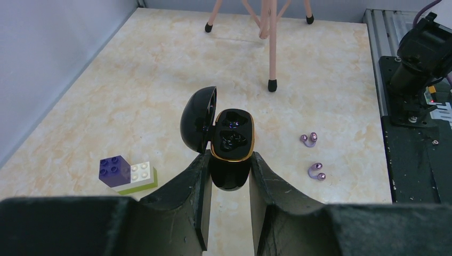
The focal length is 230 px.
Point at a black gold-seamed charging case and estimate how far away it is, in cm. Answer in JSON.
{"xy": [229, 135], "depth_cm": 12.7}
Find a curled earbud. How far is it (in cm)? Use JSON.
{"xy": [317, 165], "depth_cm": 39.5}
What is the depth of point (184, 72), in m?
0.566
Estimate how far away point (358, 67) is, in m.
0.535
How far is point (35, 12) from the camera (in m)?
0.495
